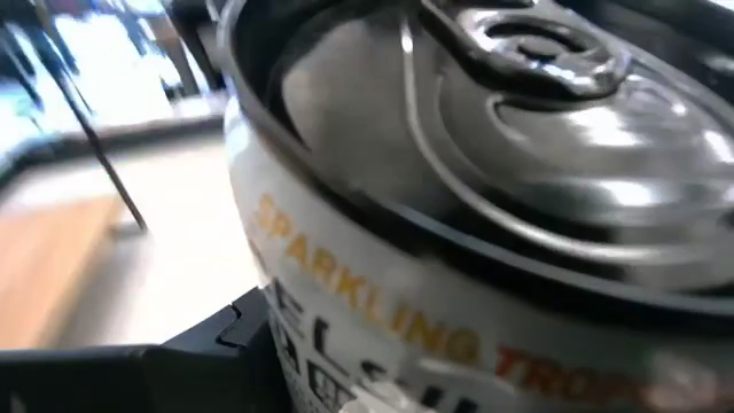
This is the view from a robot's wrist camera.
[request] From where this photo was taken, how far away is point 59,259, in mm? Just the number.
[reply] 277
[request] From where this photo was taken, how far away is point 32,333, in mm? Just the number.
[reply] 219
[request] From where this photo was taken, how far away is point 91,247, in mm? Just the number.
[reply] 290
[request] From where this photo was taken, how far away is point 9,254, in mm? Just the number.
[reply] 288
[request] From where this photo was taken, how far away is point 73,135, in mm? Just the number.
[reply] 550
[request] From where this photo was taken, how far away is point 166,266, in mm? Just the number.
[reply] 335
